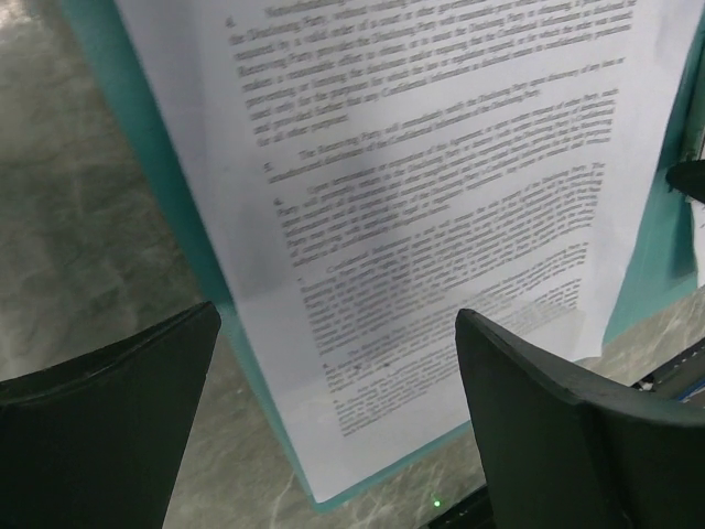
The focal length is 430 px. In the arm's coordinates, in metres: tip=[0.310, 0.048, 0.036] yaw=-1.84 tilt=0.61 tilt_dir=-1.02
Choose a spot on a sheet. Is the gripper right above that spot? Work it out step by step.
Sheet: at (400, 162)
Spot straight below the gripper: (306, 283)
Error right in the picture ≈ 0.039 m
Error up in the picture ≈ 0.045 m
Picture right, in the arm's axes = (cos(yaw), sin(yaw)) = (cos(-1.84), sin(-1.84)) = (-0.266, -0.964)
Picture up, in the arm's axes = (-sin(yaw), cos(yaw)) = (0.964, -0.266)
Move = error right × picture right + error up × picture up = 0.039 × (-0.266, -0.964) + 0.045 × (0.964, -0.266) = (0.033, -0.050) m
New position = tip + move = (0.310, 0.048) + (0.033, -0.050) = (0.343, -0.002) m
Distance to move = √(0.033² + (-0.050)²) = 0.060 m
Lined up (within 0.02 m)? 0.060 ≥ 0.02, so no
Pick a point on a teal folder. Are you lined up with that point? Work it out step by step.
Teal folder: at (662, 269)
Spot straight below the gripper: (306, 283)
Error right in the picture ≈ 0.261 m
Error up in the picture ≈ -0.047 m, after correcting for the viewing angle (in raw pixels, the point is above the landing spot)
Picture right, in the arm's axes = (cos(yaw), sin(yaw)) = (cos(-1.84), sin(-1.84)) = (-0.266, -0.964)
Picture up, in the arm's axes = (-sin(yaw), cos(yaw)) = (0.964, -0.266)
Move = error right × picture right + error up × picture up = 0.261 × (-0.266, -0.964) + (-0.047) × (0.964, -0.266) = (-0.115, -0.239) m
New position = tip + move = (0.310, 0.048) + (-0.115, -0.239) = (0.195, -0.191) m
Distance to move = √((-0.115)² + (-0.239)²) = 0.265 m
Lined up (within 0.02 m)? 0.265 ≥ 0.02, so no
